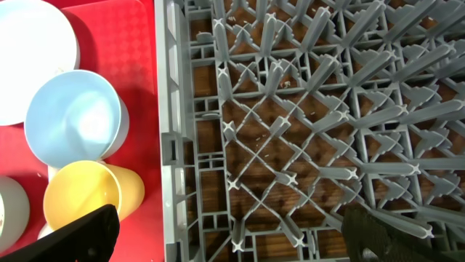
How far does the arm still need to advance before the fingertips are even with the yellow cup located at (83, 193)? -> around 5.6 inches
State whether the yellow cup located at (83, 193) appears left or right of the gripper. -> left
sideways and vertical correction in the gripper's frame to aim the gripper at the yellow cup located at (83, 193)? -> 6.7 inches left, 4.2 inches down
